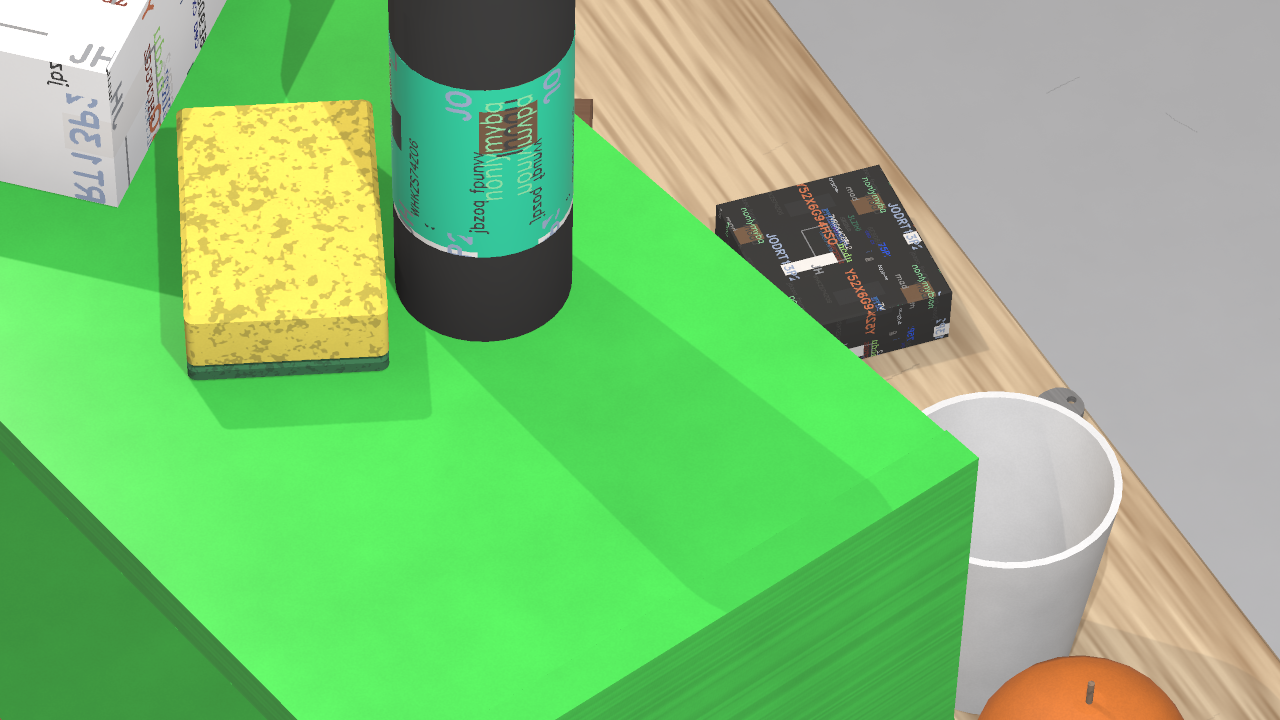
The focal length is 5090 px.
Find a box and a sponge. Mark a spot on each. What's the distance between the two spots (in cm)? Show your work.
Box: pixel (844, 259), depth ~ 204.9 cm
Sponge: pixel (281, 240), depth ~ 169.1 cm
Gap in the image plane ~ 20.1 cm
Depth gap = 204.9 - 169.1 = 35.8 cm
Straight-line distance = sqrt(gap in the image plane**2 + depth gap**2) = sqrt(20.1**2 + 35.8**2) = 41.1 cm
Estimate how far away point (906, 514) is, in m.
1.658
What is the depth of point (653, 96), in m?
2.153
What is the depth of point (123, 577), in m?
1.939
